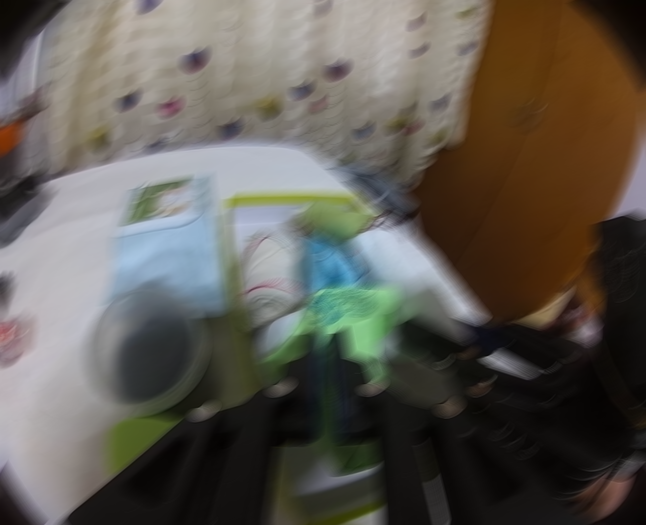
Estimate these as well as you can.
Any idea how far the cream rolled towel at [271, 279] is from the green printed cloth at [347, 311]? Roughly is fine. 5 centimeters
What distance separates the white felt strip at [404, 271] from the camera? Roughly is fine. 15 centimeters
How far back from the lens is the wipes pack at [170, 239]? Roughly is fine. 14 centimeters
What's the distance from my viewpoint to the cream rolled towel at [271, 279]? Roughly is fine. 15 centimeters
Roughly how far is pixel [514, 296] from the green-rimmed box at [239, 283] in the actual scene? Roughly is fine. 91 centimeters
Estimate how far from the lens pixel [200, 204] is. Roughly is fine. 17 centimeters
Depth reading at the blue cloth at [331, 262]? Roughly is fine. 14 centimeters
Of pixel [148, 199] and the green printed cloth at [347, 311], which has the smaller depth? the green printed cloth at [347, 311]
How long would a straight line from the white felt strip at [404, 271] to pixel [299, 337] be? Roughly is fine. 8 centimeters
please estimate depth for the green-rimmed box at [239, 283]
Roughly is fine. 16 centimeters
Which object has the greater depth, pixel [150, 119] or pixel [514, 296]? pixel [514, 296]
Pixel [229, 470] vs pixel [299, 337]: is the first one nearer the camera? yes
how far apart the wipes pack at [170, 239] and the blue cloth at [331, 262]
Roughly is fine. 11 centimeters
